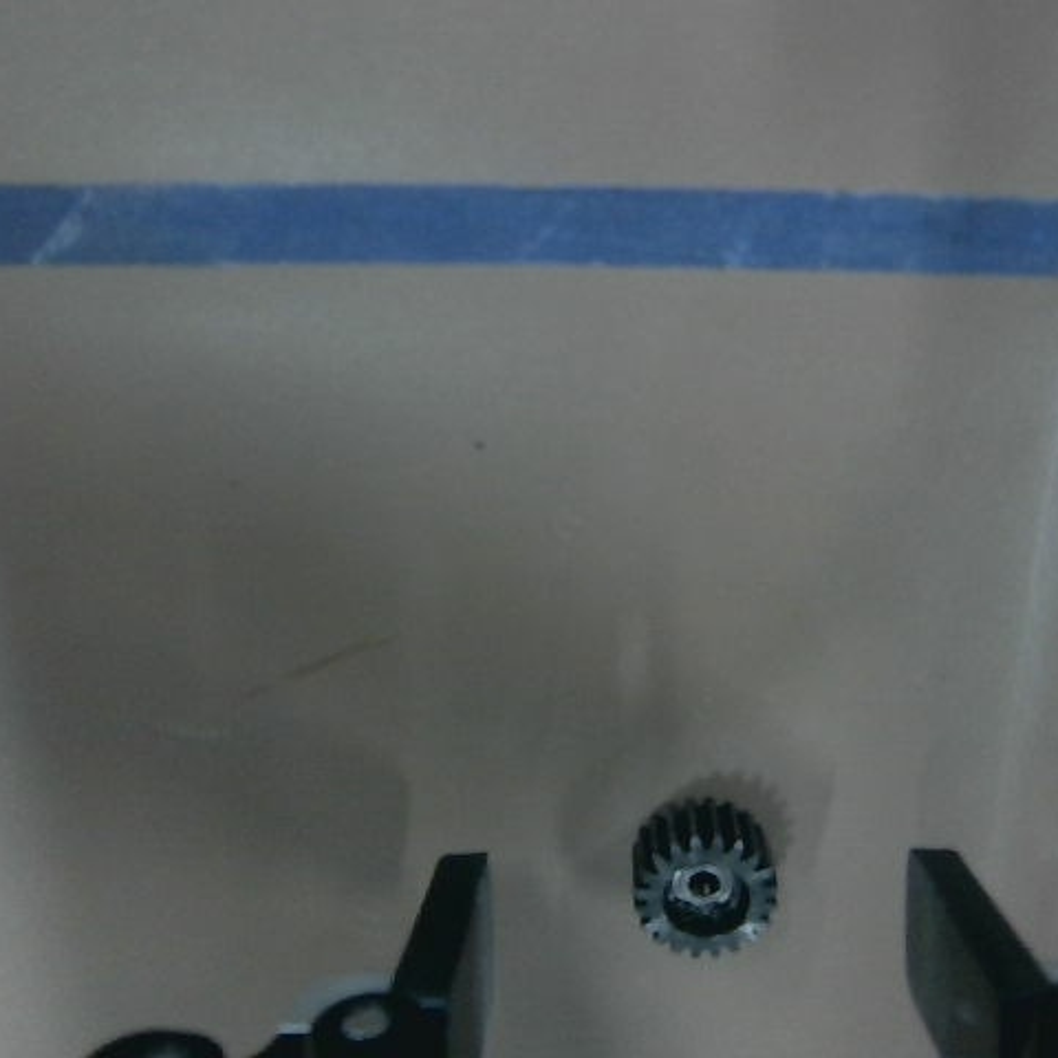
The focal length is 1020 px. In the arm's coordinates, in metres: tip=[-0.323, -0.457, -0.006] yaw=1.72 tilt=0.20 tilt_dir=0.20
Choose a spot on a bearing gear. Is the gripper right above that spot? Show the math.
Bearing gear: pixel (704, 884)
Where the gripper would land: (695, 898)
Offset right in the picture ≈ 0.001 m
Offset up in the picture ≈ 0.002 m
Picture right, in the arm's axes = (cos(yaw), sin(yaw)) = (cos(1.72), sin(1.72)) = (-0.149, 0.989)
Picture up, in the arm's axes = (-sin(yaw), cos(yaw)) = (-0.989, -0.149)
Move = offset right × picture right + offset up × picture up = 0.001 × (-0.149, 0.989) + 0.002 × (-0.989, -0.149) = (-0.002, 0.001) m
New position = tip + move = (-0.323, -0.457) + (-0.002, 0.001) = (-0.325, -0.456) m
Length of the move = √((-0.002)² + 0.001²) = 0.002 m
Lined up (within 0.02 m)? 0.002 < 0.02, so yes
